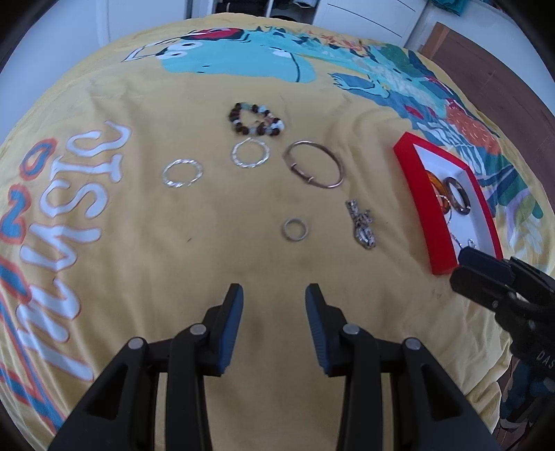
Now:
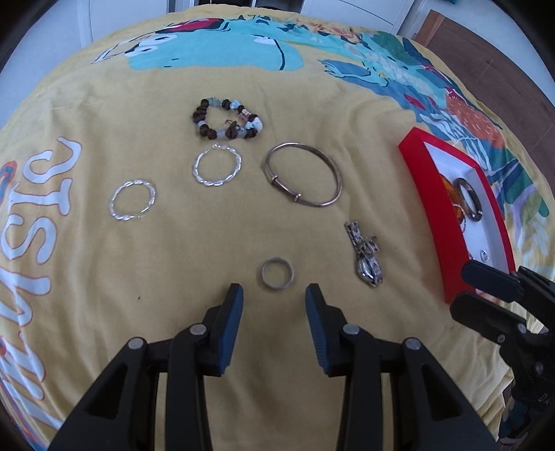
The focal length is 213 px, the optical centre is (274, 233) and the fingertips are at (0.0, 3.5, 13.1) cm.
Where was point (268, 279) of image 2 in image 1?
[289, 232]
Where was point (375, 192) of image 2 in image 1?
[371, 181]
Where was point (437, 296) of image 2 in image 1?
[423, 266]
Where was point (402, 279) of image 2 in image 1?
[392, 247]
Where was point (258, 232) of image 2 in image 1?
[281, 202]
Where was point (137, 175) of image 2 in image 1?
[185, 155]
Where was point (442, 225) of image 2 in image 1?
[428, 211]
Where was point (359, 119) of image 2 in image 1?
[361, 125]
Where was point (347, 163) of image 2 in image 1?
[349, 158]
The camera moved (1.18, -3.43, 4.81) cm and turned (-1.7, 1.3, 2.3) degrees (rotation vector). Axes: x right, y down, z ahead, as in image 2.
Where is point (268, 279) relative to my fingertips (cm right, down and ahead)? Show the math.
Same point in image 1: (289, 232)
Lens distortion: small
Corrected for the turn = (289, 232) rotated by (1.7, -1.3, -2.3) degrees = (284, 225)
Parallax in y = 225 - 279 = -54 px
Pixels from centre = 225 - 233 = -8 px
Depth = (focal length * move down - pixels from centre * move ahead) / parallax = (213 * (-3.43) - (-8) * 4.81) / (-54) = (-730.59 - (-38.48)) / (-54) = -692.11 / (-54) = 12.8 cm
Right of the camera = (x - centre x) * depth / focal length = (268 - 274) * 12.8 / 213 = -0.4 cm
Down from the camera = (y - centre y) * depth / focal length = (279 - 233) * 12.8 / 213 = 2.8 cm
From the fingertips = (right, down, depth) - fingertips = (-0.4, 2.8, 12.8) - (0.0, 3.5, 13.1) = (-0.4, -0.7, -0.3) cm
Between the fingers? yes
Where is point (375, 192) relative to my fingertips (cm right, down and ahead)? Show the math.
Same point in image 1: (371, 181)
Lens distortion: too large to triangulate
Estimated depth ≈ 18.2 cm
Right of the camera ≈ 9.5 cm
Down from the camera ≈ -3.9 cm
From the fingertips = (right, down, depth) - fingertips = (9.5, -3.9, 18.2) - (0.0, 3.5, 13.1) = (9.5, -7.4, 5.1) cm
Between the fingers? no
